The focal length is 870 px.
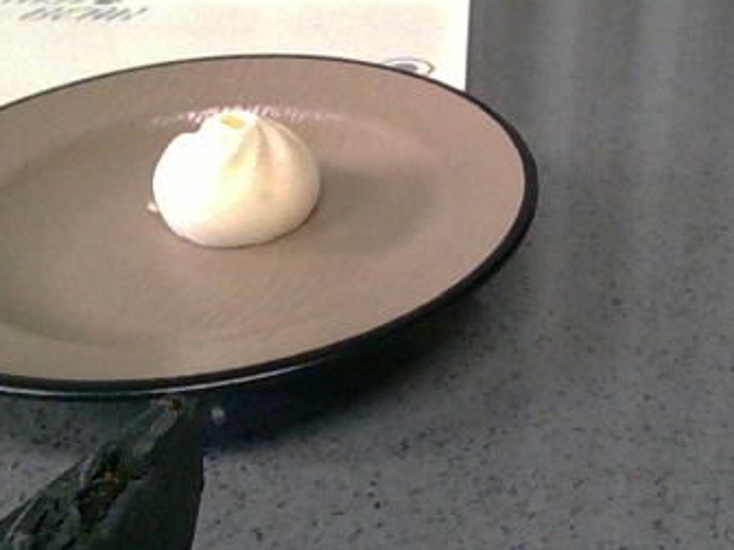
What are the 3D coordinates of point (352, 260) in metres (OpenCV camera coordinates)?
(-0.004, -0.005, 0.296)

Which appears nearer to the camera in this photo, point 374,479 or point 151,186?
point 374,479

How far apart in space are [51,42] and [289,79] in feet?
0.900

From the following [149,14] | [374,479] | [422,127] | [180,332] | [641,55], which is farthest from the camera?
[149,14]

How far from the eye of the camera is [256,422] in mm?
270

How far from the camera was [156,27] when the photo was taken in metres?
0.603

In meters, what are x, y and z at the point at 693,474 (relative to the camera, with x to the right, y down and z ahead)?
(0.092, 0.057, 0.239)

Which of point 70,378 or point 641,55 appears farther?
point 641,55

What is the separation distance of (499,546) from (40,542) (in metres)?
0.166

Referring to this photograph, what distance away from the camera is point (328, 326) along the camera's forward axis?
23.9cm

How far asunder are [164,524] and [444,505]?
0.154 metres

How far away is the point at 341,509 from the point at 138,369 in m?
0.065

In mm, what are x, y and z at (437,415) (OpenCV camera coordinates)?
(22, 43, 266)

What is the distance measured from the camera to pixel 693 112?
45.4cm

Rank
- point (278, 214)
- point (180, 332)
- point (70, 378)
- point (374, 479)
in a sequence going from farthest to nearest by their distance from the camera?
point (278, 214), point (180, 332), point (374, 479), point (70, 378)

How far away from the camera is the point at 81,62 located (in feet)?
1.804

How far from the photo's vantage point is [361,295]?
0.862 ft

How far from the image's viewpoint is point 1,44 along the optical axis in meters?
0.583

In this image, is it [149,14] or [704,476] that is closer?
[704,476]

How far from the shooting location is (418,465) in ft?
0.818

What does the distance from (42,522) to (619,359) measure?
23.3 centimetres

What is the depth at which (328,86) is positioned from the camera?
1.231ft

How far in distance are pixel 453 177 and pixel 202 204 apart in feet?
0.290
